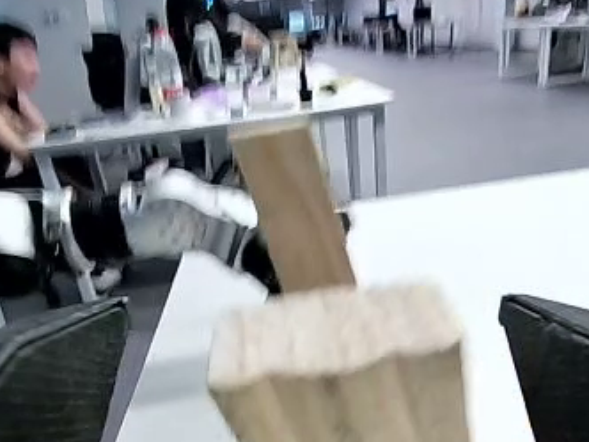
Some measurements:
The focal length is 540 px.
Question: how far apart pixel (36,393) and pixel (206,217)
Measure in millimetres. Answer in a sentence.
Answer: In the real scene, pixel (36,393) and pixel (206,217) are separated by 388 mm, point to point.

Question: Give the depth of pixel (274,158) relative to the camera. Measure in millimetres. Answer in a sentence.
Answer: Pixel (274,158) sits 232 mm from the camera.

Question: Need depth of pixel (206,217) from the camera. Measure in millimetres. Answer in a sentence.
Answer: The photo places pixel (206,217) at a depth of 454 mm.

Question: Is pixel (169,323) nearer the camera than pixel (128,233), or is it the reverse? Answer in a sentence.
Answer: Depth-wise, of pixel (169,323) and pixel (128,233), the nearer is pixel (128,233).

Question: camera to pixel (36,393) distance pls
Measure in millimetres. Answer in a sentence.
Answer: The distance from the camera to pixel (36,393) is 68 mm.

Question: How far would I have to move to get from pixel (82,352) to pixel (128,233) in a straight line, in millimetres? Answer in a sentence.
Answer: The distance from pixel (82,352) to pixel (128,233) is 383 mm.

Question: Tell me how far into the scene pixel (82,352) sits, measured from the camera. Measure in millimetres. Answer in a sentence.
Answer: Seen from the camera, pixel (82,352) lies at a depth of 81 mm.

Question: Where along the depth axis is pixel (59,212), counting from the camera, in millimetres? Answer in a sentence.
Answer: Looking through the camera, pixel (59,212) is about 436 mm away.

